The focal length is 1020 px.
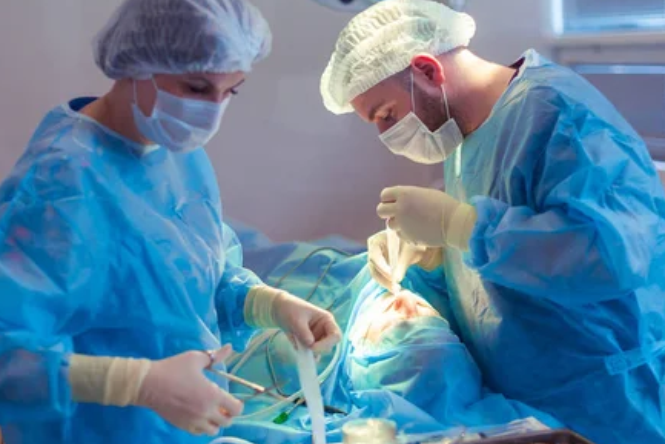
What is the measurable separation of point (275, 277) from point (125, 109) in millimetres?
1108

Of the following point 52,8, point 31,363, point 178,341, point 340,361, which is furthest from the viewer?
point 52,8

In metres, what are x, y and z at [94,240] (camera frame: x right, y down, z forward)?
(-0.38, 0.03, 1.63)

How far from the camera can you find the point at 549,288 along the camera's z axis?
188cm

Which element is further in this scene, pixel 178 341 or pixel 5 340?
pixel 178 341

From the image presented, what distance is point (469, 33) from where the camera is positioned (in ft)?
7.76

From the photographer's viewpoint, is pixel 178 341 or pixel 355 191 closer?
pixel 178 341

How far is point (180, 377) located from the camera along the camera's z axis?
5.08 ft

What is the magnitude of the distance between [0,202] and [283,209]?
1.88 metres

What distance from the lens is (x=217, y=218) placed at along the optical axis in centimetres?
197

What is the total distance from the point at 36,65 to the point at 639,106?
1940 millimetres

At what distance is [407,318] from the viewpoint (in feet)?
7.39

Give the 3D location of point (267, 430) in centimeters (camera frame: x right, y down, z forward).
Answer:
(-12, 40, 196)

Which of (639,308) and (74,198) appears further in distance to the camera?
(639,308)

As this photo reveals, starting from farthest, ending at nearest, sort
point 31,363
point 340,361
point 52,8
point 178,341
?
point 52,8 → point 340,361 → point 178,341 → point 31,363

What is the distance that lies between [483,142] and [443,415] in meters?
0.60

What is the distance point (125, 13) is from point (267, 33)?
0.26 meters

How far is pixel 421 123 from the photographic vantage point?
90.3 inches

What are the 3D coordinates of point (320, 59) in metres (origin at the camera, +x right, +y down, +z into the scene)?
(-0.04, -0.56, 3.49)

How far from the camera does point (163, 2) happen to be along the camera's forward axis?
1696 mm

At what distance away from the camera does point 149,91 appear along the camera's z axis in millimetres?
1758

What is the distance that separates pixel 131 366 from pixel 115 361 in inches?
0.9

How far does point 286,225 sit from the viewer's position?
11.4 ft
